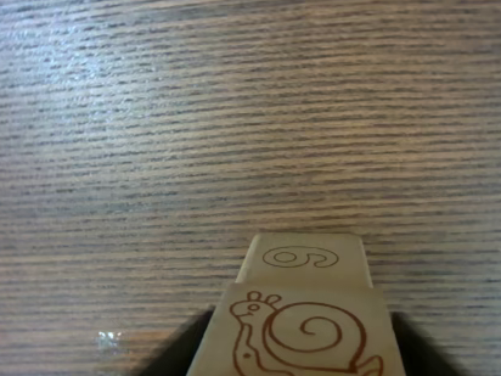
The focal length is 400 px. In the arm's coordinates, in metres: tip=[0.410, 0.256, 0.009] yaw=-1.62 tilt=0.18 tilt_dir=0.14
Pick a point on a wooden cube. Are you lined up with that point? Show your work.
Wooden cube: at (308, 259)
Spot straight below the gripper: (303, 287)
Offset right in the picture ≈ 0.001 m
Offset up in the picture ≈ 0.017 m
Picture right, in the arm's axes = (cos(yaw), sin(yaw)) = (cos(-1.62), sin(-1.62)) = (-0.049, -0.999)
Picture up, in the arm's axes = (-sin(yaw), cos(yaw)) = (0.999, -0.049)
Move = offset right × picture right + offset up × picture up = 0.001 × (-0.049, -0.999) + 0.017 × (0.999, -0.049) = (0.017, -0.002) m
Target = tip + move = (0.410, 0.256) + (0.017, -0.002) = (0.427, 0.254) m
Distance to move = √(0.017² + (-0.002)²) = 0.017 m
Lined up (within 0.02 m)? 0.017 < 0.02, so yes
